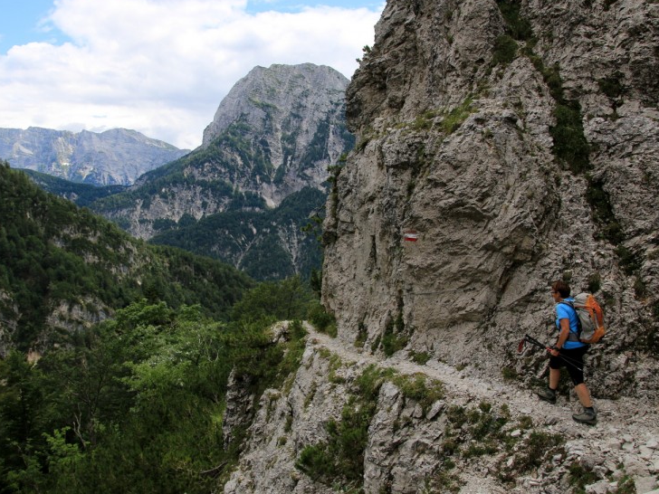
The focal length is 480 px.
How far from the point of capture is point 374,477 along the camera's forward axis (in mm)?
11351

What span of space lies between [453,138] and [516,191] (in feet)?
9.15

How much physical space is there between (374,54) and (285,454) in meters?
19.5

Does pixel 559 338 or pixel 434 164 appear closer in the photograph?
pixel 559 338

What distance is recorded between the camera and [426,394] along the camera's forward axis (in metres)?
11.8

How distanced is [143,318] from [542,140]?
40904mm

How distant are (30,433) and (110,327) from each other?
11682 millimetres

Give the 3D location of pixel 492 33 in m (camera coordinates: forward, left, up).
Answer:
(18.35, -6.19, 8.09)

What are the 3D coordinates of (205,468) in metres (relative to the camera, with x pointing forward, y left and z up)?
(18.03, 4.72, -8.43)

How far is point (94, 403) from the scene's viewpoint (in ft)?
115

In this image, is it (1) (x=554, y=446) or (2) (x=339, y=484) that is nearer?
(1) (x=554, y=446)

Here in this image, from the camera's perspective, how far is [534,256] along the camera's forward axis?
43.6 feet

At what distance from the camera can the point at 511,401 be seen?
10.7 meters

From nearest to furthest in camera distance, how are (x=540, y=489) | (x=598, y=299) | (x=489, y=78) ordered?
(x=540, y=489)
(x=598, y=299)
(x=489, y=78)

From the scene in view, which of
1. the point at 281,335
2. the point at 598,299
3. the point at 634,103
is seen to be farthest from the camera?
the point at 281,335

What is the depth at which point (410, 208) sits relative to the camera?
1632cm

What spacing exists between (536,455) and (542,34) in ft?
47.2

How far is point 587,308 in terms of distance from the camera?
9473mm

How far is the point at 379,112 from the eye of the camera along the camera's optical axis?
953 inches

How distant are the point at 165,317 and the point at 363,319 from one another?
1276 inches

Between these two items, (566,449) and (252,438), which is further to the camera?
(252,438)

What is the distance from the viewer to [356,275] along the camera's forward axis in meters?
21.3

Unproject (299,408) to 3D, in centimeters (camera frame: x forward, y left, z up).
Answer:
(1621, 104, -550)
